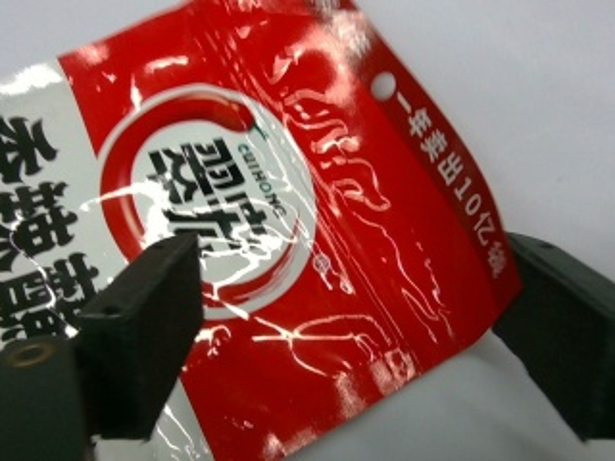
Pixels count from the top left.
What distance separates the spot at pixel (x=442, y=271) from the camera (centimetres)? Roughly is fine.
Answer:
It's about 11 cm away.
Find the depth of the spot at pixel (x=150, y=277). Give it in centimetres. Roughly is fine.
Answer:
The depth is 7 cm.
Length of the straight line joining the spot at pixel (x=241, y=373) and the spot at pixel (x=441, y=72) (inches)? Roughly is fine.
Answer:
Close to 5 in.
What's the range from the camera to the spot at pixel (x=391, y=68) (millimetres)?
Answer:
I'd estimate 128 mm.
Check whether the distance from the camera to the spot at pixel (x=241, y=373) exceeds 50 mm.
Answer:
Yes.
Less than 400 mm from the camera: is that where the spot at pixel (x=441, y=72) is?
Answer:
Yes.
